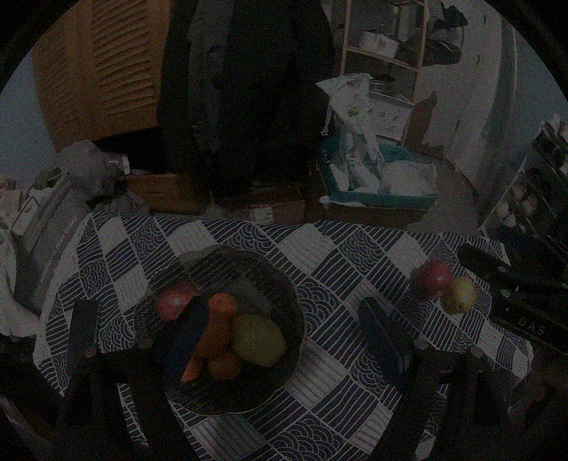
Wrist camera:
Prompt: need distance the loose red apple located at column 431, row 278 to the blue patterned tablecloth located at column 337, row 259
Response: Roughly 17.0 cm

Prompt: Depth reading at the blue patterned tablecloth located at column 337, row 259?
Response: Roughly 35.0 cm

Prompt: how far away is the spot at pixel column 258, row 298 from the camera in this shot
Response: Roughly 32.4 cm

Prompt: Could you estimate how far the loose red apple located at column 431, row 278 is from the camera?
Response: Roughly 29.7 cm

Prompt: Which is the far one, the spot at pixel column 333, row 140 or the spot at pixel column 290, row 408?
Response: The spot at pixel column 333, row 140

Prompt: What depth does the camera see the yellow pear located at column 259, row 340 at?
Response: Roughly 23.2 cm

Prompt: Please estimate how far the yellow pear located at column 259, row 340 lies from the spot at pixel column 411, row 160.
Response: Roughly 73.8 cm

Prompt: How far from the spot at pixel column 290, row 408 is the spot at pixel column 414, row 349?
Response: Roughly 23.6 cm

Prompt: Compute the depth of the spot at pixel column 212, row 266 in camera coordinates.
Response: Roughly 34.5 cm

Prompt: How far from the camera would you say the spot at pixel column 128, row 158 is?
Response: Roughly 72.3 cm

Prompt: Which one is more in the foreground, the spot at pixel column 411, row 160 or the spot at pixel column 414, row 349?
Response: The spot at pixel column 414, row 349

